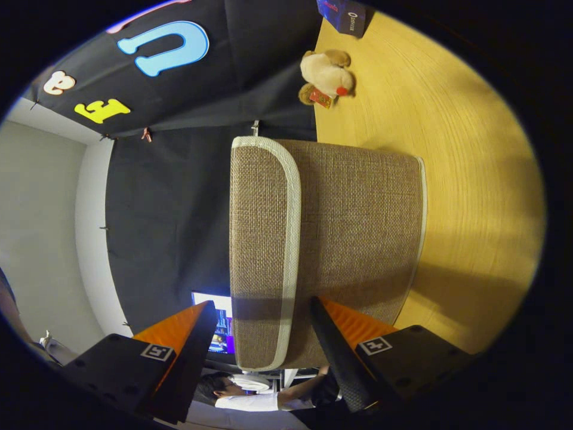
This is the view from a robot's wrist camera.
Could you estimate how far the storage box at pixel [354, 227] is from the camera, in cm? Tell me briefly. The estimated depth of the storage box at pixel [354, 227] from the camera is 14.2 cm.
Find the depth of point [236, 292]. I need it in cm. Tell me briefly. From where the picture was taken, point [236, 292] is about 13.1 cm away.
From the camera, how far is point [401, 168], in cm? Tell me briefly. The distance from the camera to point [401, 168] is 14.3 cm.
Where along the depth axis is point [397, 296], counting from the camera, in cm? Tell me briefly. Point [397, 296] has a depth from the camera of 15.8 cm.
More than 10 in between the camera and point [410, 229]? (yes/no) no
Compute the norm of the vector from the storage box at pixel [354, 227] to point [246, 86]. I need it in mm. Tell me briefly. Point [246, 86] lies at a distance from the storage box at pixel [354, 227] of about 934 mm.
